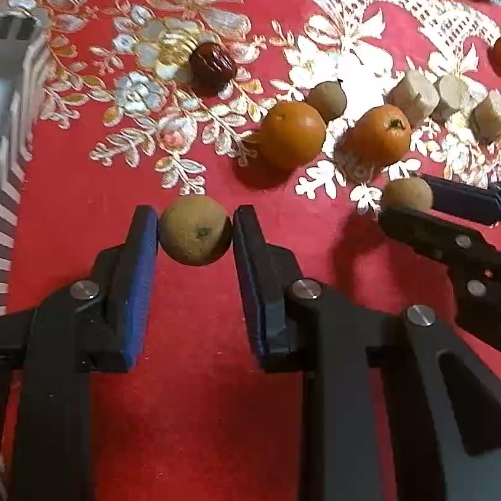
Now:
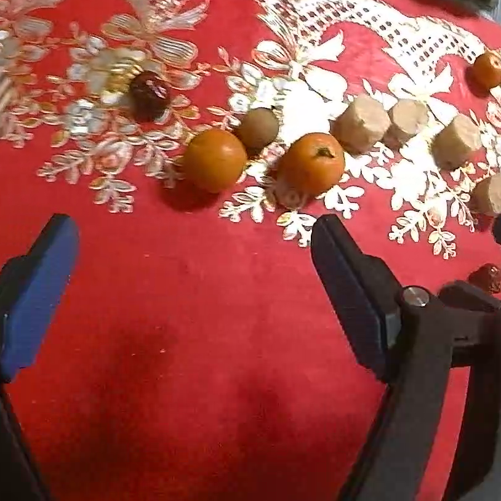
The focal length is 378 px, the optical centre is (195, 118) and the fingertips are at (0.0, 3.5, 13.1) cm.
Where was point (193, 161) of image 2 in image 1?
[274, 135]
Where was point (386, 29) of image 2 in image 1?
[418, 10]
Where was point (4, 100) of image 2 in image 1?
[43, 74]
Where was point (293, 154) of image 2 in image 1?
[363, 127]
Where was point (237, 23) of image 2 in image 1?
out of view
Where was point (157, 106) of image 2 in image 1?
[222, 78]
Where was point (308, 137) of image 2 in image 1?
[379, 109]
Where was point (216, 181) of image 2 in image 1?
[298, 155]
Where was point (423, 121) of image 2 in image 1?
[464, 97]
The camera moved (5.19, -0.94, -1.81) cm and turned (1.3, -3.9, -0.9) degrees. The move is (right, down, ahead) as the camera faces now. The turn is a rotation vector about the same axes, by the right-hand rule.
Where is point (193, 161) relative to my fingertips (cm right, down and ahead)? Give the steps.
In image 1: (274, 135)
Lens distortion: small
Without the rotation = (274, 135) rotated by (-1.3, 3.9, 0.9) degrees = (301, 145)
Parallax in x = 301 - 193 = 108 px
Pixels from centre = 301 - 195 = 106 px
Depth = (focal length * move right - pixels from centre * move ahead) / parallax = (378 * 5.19 - 106 * (-1.81)) / 108 = (1961.82 - (-191.86)) / 108 = 2153.68 / 108 = 19.9 cm
Right of the camera = (x - centre x) * depth / focal length = (193 - 195) * 19.9 / 378 = -0.1 cm
Down from the camera = (y - centre y) * depth / focal length = (161 - 118) * 19.9 / 378 = 2.3 cm
Offset = (right, down, depth) - fingertips = (-0.1, 2.3, 19.9) - (0.0, 3.5, 13.1) = (-0.1, -1.2, 6.8) cm
If I closed now, would that point be between the fingertips? no
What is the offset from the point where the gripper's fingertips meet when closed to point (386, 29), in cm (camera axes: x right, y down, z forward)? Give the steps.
In image 1: (418, 10)
Lens distortion: too large to triangulate
Depth ~ 28.5 cm
Right of the camera ~ 16.2 cm
Down from the camera ~ -7.5 cm
Offset = (right, down, depth) - fingertips = (16.2, -7.5, 28.5) - (0.0, 3.5, 13.1) = (16.2, -11.0, 15.4) cm
If I closed now, would that point be between the fingertips? no
